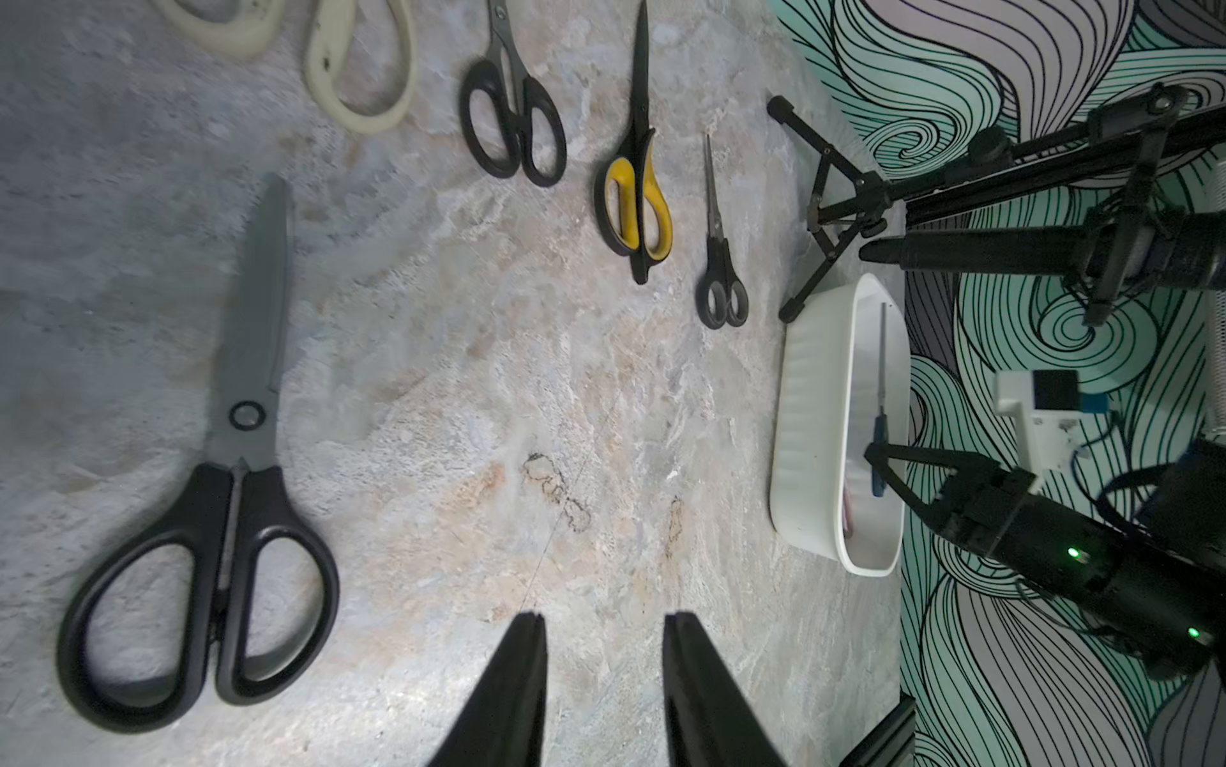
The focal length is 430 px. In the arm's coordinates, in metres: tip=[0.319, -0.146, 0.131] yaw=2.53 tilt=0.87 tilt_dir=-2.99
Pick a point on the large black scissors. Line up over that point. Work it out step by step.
Large black scissors: at (246, 411)
Spot straight below the gripper: (420, 535)
Error right in the image ≈ -0.062 m
Error up in the image ≈ 0.048 m
Image right, in the arm's axes = (cos(yaw), sin(yaw)) = (cos(2.53), sin(2.53)) = (-0.819, 0.574)
Image up, in the arm's axes = (-sin(yaw), cos(yaw)) = (-0.574, -0.819)
Move = error right × image right + error up × image up = -0.062 × (-0.819, 0.574) + 0.048 × (-0.574, -0.819) = (0.023, -0.075) m
Goal = tip + move = (0.319, -0.146) + (0.023, -0.075) = (0.342, -0.221) m
Length of the move = √(0.023² + (-0.075)²) = 0.078 m
Lined up before the move (within 0.02 m)? 0.078 ≥ 0.02, so no
